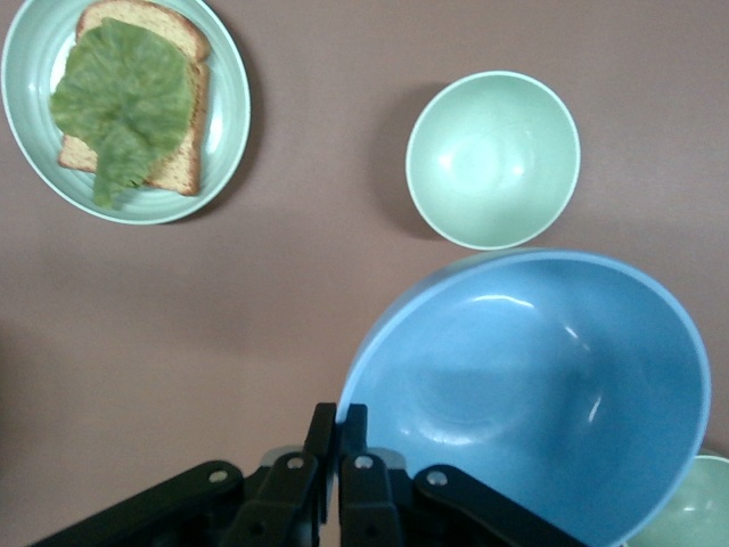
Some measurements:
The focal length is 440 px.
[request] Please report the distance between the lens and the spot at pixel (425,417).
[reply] The camera is 19.6 cm from the spot at pixel (425,417).
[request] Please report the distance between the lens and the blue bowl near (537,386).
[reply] The camera is 19.4 cm from the blue bowl near (537,386).
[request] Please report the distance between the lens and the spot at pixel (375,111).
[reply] The camera is 38.3 cm from the spot at pixel (375,111).
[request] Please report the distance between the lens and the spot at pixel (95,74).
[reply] The camera is 34.8 cm from the spot at pixel (95,74).
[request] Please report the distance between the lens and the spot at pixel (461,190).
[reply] The camera is 38.7 cm from the spot at pixel (461,190).
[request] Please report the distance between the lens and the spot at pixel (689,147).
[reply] The camera is 39.1 cm from the spot at pixel (689,147).
